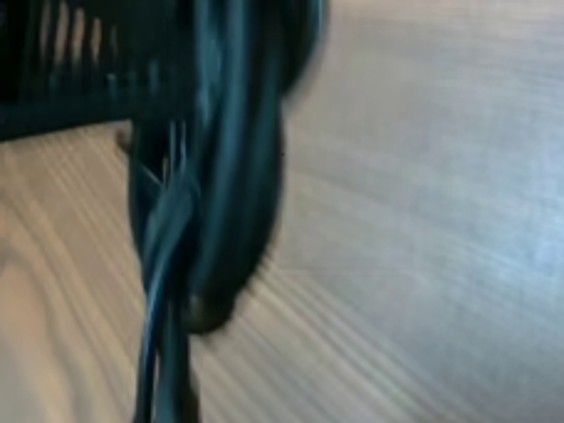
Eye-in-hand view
Tell me the depth offset from point x=446, y=248 to point x=11, y=320. In cm, please. Round it.
approximately 22 cm
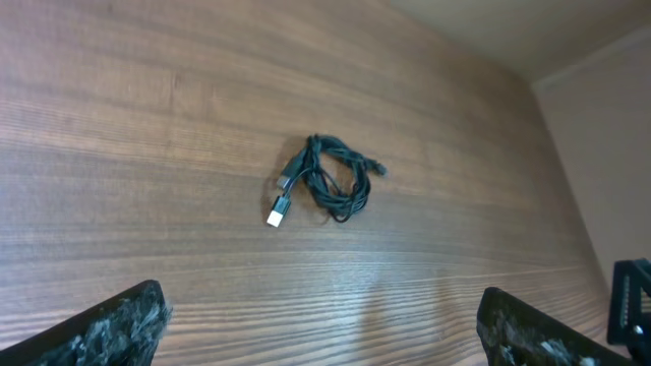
Tell me the depth offset from point x=101, y=174 to point x=372, y=339. In cm, please. Round it.
approximately 9 cm
